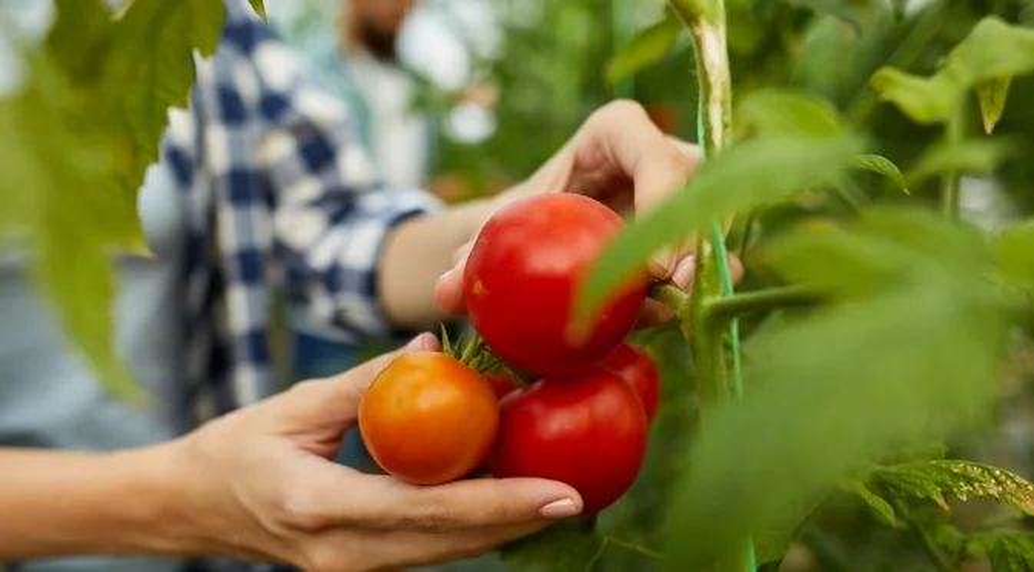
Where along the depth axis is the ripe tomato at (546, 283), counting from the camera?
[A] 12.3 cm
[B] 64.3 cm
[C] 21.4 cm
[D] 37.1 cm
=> B
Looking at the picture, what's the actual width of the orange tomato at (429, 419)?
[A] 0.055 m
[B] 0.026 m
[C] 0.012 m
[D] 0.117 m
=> A
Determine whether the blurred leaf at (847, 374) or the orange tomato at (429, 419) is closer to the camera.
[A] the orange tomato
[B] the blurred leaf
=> B
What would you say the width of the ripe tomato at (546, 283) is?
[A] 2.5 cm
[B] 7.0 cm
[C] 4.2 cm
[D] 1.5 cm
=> B
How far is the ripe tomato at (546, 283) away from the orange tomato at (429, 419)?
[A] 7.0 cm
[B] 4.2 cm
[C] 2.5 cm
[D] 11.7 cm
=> A
